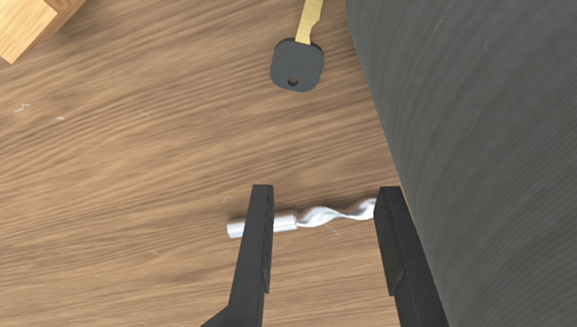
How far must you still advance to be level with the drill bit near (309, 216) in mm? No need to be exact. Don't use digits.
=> thirty-one millimetres
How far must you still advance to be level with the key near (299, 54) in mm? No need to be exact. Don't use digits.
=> thirty-six millimetres
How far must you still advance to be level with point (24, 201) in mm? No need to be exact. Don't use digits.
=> thirty-five millimetres
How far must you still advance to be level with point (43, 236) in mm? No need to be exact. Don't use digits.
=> thirty-five millimetres
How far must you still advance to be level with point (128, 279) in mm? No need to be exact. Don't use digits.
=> thirty-four millimetres
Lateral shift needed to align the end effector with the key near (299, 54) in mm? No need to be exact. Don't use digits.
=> ten millimetres left
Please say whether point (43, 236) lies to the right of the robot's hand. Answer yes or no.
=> no
